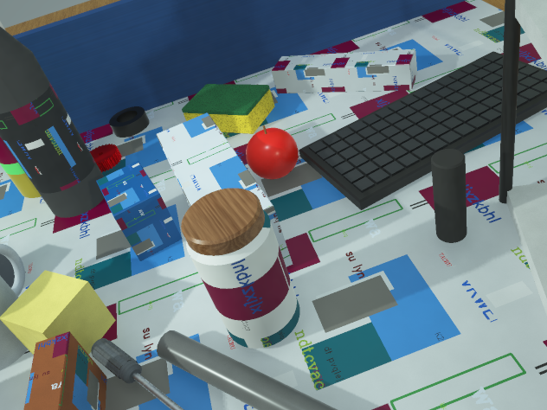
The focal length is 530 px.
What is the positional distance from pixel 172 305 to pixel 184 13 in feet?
1.493

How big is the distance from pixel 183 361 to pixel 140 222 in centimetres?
17.0

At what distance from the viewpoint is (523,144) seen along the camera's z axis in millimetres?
553

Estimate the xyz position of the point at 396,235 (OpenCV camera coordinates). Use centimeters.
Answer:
(11.7, 2.9, 50.0)

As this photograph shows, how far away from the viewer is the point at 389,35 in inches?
32.71

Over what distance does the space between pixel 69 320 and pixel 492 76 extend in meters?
0.540

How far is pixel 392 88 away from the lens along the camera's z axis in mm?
698

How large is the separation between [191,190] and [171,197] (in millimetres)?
141

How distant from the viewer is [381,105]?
2.230 feet

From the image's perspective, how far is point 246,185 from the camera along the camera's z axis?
49.1 cm

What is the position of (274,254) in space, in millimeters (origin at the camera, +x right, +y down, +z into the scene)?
(1, 37, 395)

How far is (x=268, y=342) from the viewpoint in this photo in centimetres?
43.0

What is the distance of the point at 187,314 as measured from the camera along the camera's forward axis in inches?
19.34

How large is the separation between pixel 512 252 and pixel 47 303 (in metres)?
0.405

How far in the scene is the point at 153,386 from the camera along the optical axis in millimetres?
427

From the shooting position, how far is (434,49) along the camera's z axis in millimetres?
759

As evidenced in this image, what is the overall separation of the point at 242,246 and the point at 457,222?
203 mm

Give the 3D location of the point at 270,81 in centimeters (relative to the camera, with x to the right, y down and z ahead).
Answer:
(-0.5, -18.8, 80.9)
